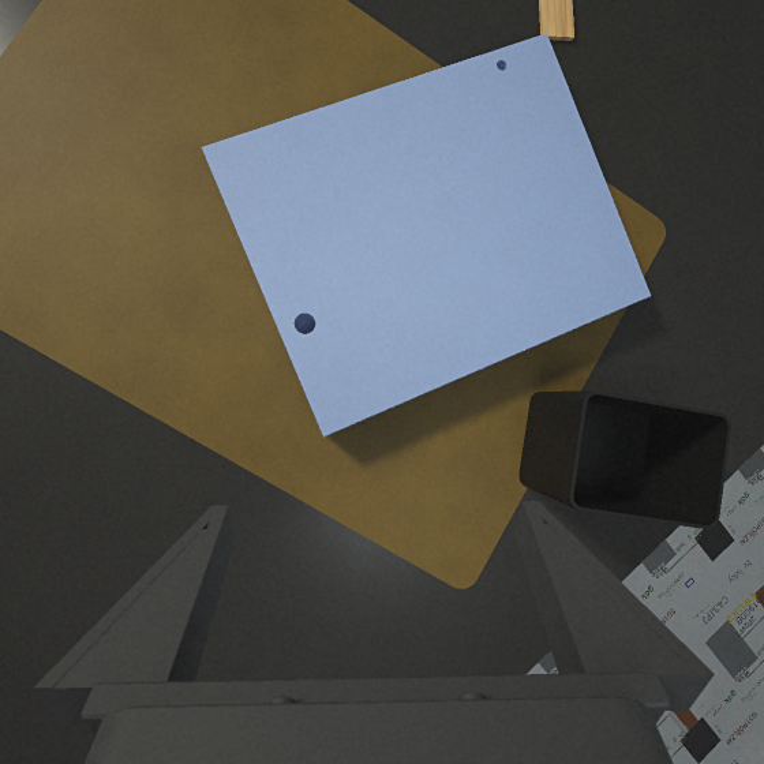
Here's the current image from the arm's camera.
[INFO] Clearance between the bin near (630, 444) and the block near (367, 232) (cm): 3.0
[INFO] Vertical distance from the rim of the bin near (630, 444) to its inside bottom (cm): 6.0
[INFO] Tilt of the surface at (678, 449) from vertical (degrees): 0
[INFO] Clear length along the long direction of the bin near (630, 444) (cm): 8.2
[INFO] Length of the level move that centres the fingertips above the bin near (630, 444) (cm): 15.7
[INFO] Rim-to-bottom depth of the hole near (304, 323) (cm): 1.6
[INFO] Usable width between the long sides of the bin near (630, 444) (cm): 5.8
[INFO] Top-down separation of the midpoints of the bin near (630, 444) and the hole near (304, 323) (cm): 19.5
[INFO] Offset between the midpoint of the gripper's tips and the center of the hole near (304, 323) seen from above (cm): 7.9
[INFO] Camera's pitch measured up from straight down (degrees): 8
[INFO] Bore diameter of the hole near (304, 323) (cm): 1.2
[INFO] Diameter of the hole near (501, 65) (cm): 0.6
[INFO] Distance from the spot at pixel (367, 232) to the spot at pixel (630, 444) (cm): 21.7
